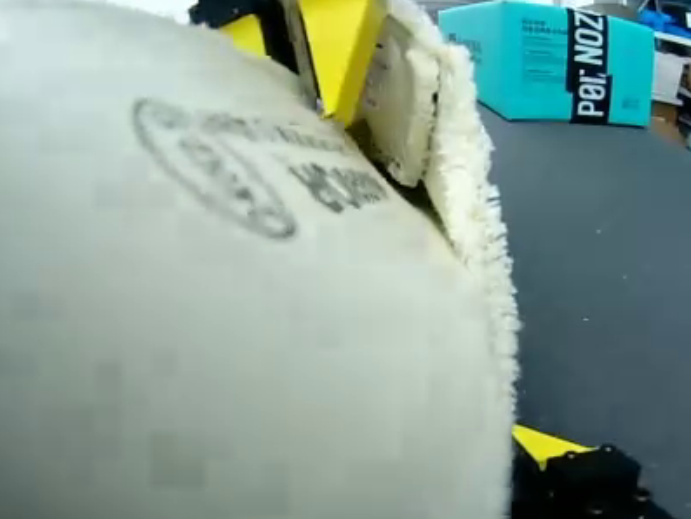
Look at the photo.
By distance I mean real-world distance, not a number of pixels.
Prompt: Give me the direct distance from pixel <357, 72> to pixel <608, 303>. No need to be exact. Tell me briefly.
Response: Close to 6 inches.

Prompt: If you measured straight from pixel <528, 235> to pixel <442, 67> with a ruler, what would you get? No need to be exact. Tell me briefly.
Response: About 5 inches apart.

Prompt: Please report the distance between the lens and pixel <566, 361>. No need to be exact. Answer in a sentence.
Response: It's 5 inches away.

